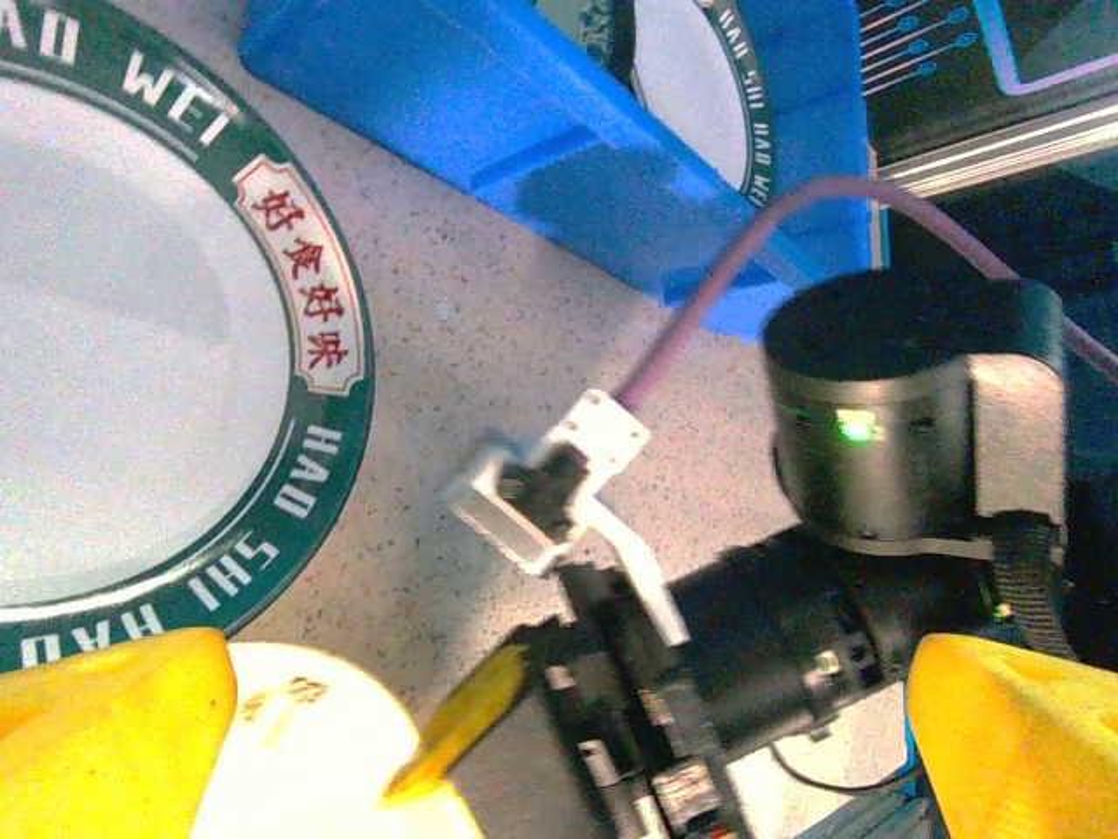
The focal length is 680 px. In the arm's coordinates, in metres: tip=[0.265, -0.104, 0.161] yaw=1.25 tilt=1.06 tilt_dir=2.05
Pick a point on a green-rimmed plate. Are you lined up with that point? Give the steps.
Green-rimmed plate: at (124, 350)
Going straight down, the gripper lands at: (168, 610)
Offset right in the picture ≈ -0.017 m
Offset up in the picture ≈ 0.069 m
Picture right, in the arm's axes = (cos(yaw), sin(yaw)) = (cos(1.25), sin(1.25)) = (0.315, 0.949)
Picture up, in the arm's axes = (-sin(yaw), cos(yaw)) = (-0.949, 0.315)
Move = offset right × picture right + offset up × picture up = -0.017 × (0.315, 0.949) + 0.069 × (-0.949, 0.315) = (-0.071, 0.006) m
Goal = tip + move = (0.265, -0.104) + (-0.071, 0.006) = (0.194, -0.098) m
Length of the move = √((-0.071)² + 0.006²) = 0.071 m
Lined up (within 0.02 m)? 0.071 ≥ 0.02, so no
